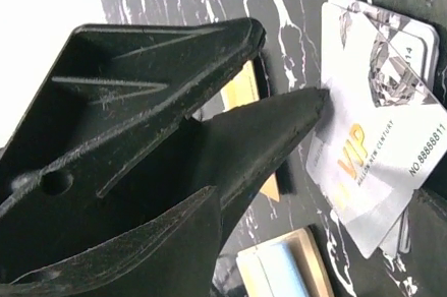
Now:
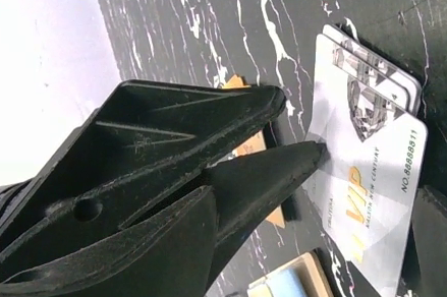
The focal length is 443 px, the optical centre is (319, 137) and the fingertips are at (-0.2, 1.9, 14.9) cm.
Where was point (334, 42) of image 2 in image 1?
[341, 8]
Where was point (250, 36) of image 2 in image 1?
out of view
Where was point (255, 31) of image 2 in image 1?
out of view
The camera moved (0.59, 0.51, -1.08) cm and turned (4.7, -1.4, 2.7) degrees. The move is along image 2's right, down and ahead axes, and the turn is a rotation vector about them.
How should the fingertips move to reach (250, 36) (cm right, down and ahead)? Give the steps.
Match in image 1: out of view, so can't triangulate
Depth ≈ 24.3 cm
Right of the camera = (x − centre x) × depth ÷ focal length = (250 − 319) × 24.3 ÷ 443 = -3.8 cm
Down from the camera = (y − centre y) × depth ÷ focal length = (36 − 137) × 24.3 ÷ 443 = -5.5 cm
From the fingertips = (right, down, depth) − fingertips = (-3.8, -5.5, 24.3) − (-0.2, 1.9, 14.9) = (-3.6, -7.4, 9.4) cm
Between the fingers? no
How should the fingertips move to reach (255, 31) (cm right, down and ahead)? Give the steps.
Match in image 1: out of view, so can't triangulate
Depth ≈ 23.7 cm
Right of the camera = (x − centre x) × depth ÷ focal length = (255 − 319) × 23.7 ÷ 443 = -3.4 cm
Down from the camera = (y − centre y) × depth ÷ focal length = (31 − 137) × 23.7 ÷ 443 = -5.7 cm
From the fingertips = (right, down, depth) − fingertips = (-3.4, -5.7, 23.7) − (-0.2, 1.9, 14.9) = (-3.2, -7.6, 8.8) cm
Between the fingers? no
